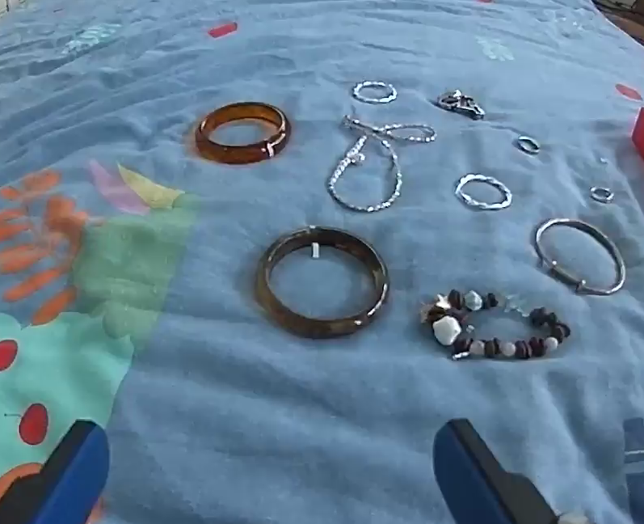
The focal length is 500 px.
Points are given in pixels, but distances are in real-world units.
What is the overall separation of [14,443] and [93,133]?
0.888 ft

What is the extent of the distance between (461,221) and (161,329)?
0.203m

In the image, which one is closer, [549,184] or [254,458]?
[254,458]

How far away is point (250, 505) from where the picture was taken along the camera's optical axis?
0.188 m

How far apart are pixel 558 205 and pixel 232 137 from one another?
0.256 metres

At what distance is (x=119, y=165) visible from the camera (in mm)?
347

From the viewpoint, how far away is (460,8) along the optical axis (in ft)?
2.398

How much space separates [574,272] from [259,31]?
44.4 centimetres

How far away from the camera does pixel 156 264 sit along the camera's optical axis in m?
0.282

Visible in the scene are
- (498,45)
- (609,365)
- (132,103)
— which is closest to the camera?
(609,365)

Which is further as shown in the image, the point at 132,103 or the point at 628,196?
the point at 132,103

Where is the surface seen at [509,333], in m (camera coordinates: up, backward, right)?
(-0.039, -0.264, 0.106)

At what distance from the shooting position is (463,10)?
72.5 centimetres

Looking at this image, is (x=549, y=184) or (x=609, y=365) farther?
(x=549, y=184)

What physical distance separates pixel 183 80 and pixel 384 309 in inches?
12.10

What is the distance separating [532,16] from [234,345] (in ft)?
2.808

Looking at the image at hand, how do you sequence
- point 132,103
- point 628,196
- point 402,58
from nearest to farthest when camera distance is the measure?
point 628,196
point 132,103
point 402,58

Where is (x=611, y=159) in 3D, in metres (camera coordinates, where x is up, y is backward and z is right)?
(0.098, -0.403, 0.274)

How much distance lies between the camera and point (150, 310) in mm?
259

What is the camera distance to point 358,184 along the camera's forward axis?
34.3 cm

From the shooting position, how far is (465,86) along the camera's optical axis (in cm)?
47.3

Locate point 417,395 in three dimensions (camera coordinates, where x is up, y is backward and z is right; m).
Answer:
(-0.064, -0.231, 0.047)

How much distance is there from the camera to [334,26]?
578mm
